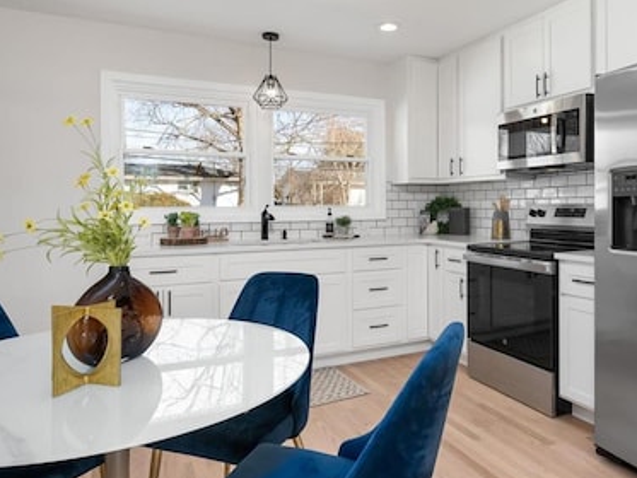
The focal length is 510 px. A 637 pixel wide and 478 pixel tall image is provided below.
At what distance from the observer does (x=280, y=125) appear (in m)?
4.32

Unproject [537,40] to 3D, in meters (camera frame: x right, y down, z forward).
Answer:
(1.47, -1.34, 3.24)

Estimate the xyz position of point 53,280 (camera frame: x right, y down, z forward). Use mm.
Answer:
(-1740, 275, 3674)

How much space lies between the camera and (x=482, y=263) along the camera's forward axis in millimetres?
3338

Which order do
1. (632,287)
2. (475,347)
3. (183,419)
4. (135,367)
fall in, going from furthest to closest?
(475,347) > (632,287) > (135,367) > (183,419)

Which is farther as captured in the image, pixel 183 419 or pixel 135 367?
pixel 135 367

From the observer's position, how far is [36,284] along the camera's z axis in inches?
144

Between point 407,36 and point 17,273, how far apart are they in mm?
3166

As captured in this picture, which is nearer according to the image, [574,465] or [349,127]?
[574,465]

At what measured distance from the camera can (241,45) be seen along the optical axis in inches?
162

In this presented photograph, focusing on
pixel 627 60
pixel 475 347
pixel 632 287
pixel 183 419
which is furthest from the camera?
pixel 475 347

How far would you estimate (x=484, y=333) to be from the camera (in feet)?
11.1

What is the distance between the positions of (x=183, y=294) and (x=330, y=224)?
135cm

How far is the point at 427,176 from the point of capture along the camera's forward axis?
14.4ft

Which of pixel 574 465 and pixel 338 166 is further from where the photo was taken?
pixel 338 166

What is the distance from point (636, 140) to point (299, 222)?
2777 millimetres

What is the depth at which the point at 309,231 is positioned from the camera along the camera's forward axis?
4.39 m

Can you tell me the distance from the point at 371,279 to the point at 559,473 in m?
2.04

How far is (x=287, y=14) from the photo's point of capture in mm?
3443

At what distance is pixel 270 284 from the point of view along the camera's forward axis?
7.37 ft

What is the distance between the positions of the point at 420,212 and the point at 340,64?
1.53 metres

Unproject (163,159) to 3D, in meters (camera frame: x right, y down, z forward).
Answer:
(-1.15, -0.61, 4.04)

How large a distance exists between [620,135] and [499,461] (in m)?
1.63
